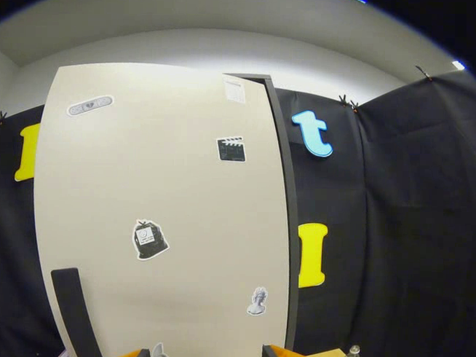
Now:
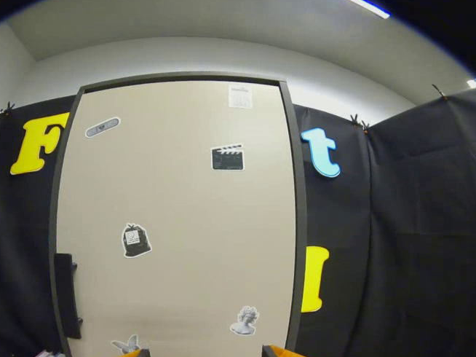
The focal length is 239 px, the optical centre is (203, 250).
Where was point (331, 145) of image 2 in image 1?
[322, 126]
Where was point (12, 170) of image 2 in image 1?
[16, 176]
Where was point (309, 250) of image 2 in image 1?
[304, 228]
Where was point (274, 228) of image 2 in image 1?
[273, 213]
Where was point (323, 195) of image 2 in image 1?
[317, 174]
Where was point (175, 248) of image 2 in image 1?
[189, 237]
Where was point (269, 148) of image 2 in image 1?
[263, 143]
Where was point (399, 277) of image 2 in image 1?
[397, 249]
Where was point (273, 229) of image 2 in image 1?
[272, 214]
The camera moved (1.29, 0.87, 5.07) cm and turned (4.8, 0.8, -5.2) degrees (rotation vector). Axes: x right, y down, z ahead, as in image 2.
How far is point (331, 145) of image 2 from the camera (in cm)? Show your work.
Match in image 1: (322, 126)
Lens distortion: too large to triangulate
Depth by eye ~ 84.4 cm
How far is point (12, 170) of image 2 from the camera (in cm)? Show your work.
Match in image 1: (16, 176)
Lens distortion: too large to triangulate
Depth by eye ~ 69.0 cm
